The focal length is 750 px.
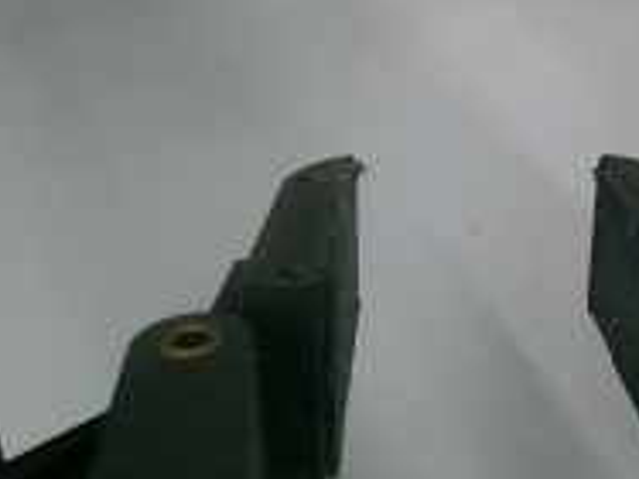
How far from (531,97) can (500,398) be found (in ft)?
0.248

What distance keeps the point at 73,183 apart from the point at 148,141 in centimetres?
2.4

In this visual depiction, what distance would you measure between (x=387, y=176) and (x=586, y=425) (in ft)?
0.247

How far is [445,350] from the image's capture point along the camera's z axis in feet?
0.521

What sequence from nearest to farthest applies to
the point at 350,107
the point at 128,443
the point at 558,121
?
the point at 128,443
the point at 558,121
the point at 350,107

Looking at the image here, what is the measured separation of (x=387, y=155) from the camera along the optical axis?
0.187m

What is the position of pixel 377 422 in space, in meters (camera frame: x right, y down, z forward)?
(0.013, 0.038, 0.157)

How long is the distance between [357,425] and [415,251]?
41 millimetres

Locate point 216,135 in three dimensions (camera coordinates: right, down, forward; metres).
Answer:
(-0.027, -0.029, 0.209)

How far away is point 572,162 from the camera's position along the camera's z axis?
168mm

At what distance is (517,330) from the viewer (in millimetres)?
155

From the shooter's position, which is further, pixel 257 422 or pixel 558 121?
pixel 558 121

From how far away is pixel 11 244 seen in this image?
215 mm

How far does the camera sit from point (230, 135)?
0.207 metres

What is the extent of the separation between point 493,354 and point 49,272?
0.119m

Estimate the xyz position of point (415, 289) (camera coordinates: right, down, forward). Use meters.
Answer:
(0.022, 0.011, 0.168)

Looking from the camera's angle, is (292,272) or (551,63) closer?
(292,272)

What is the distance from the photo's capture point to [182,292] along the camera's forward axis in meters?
0.189

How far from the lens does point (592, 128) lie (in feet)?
0.559

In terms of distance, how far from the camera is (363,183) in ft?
0.609

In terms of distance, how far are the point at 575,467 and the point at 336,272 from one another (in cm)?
8.4

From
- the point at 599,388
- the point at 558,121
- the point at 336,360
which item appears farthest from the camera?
the point at 558,121
